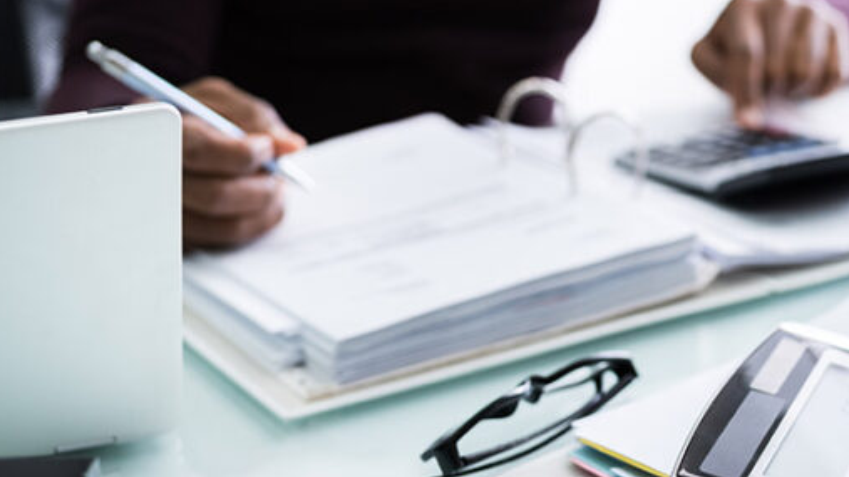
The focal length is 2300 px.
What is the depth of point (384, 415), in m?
0.97
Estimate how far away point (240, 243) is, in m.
1.08
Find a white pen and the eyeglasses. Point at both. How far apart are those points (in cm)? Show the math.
White pen: pixel (181, 102), depth ≈ 107.0 cm
Eyeglasses: pixel (555, 387), depth ≈ 97.5 cm
Gap in the image plane ≈ 22.5 cm
Depth gap = 107.0 − 97.5 = 9.5 cm
Distance = √(gap in the image plane² + depth gap²) = √(22.5² + 9.5²) = 24.4 cm
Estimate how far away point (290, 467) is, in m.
0.92
